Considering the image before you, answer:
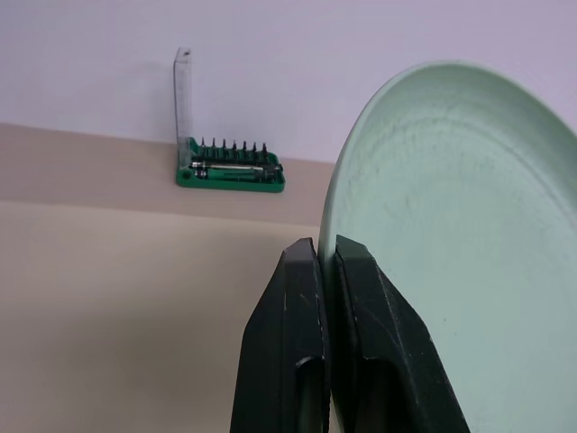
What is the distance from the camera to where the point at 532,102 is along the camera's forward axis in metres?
0.167

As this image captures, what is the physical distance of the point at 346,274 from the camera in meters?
0.074

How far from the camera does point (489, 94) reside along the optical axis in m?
0.161

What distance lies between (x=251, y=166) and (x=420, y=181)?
42.5 centimetres

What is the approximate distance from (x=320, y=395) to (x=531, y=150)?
0.578 ft

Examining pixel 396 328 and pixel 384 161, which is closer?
pixel 396 328

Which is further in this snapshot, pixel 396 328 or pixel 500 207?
pixel 500 207

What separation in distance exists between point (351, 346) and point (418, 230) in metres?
0.084

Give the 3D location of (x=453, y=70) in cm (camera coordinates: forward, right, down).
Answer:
(15.0, 7.0, -6.3)

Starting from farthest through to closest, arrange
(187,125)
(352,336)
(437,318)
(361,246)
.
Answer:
(187,125) → (437,318) → (361,246) → (352,336)

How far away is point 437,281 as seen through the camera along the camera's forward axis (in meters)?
0.132

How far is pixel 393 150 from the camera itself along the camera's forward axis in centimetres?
13.7

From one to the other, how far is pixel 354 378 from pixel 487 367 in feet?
0.316

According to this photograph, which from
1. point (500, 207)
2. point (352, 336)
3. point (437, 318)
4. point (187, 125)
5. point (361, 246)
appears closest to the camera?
point (352, 336)

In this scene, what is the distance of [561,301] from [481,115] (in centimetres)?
9.5

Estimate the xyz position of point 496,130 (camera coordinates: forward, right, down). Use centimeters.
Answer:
(16.8, 9.9, -4.2)

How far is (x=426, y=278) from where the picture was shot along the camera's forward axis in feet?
0.426

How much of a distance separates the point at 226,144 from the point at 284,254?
21.80 inches

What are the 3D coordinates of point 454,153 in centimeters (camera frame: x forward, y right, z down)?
(15.5, 7.3, -2.8)

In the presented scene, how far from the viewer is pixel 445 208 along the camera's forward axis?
5.72 inches

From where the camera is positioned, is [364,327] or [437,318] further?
[437,318]

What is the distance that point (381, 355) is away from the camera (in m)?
0.060

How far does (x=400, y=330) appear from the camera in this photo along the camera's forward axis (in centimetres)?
6.5
